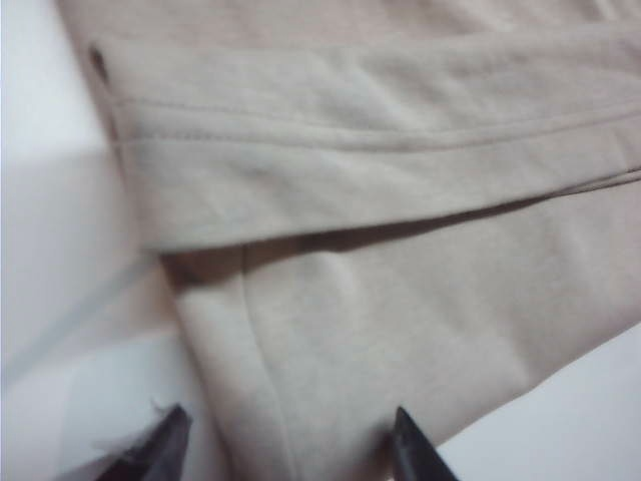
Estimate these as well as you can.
<question>How much lateral travel brings the tool tip in line with the cloth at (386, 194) in inches? Number only. Count right as positive.</question>
<answer>+1.0</answer>
<question>How far forward, along the gripper's axis, is the cloth from the tips of the jaws in inches? Number only.</question>
<answer>2.0</answer>
<question>vertical distance from gripper axis to the cloth (tool frame) in inches? Number only. Use signs: + is down.</question>
<answer>-1.2</answer>
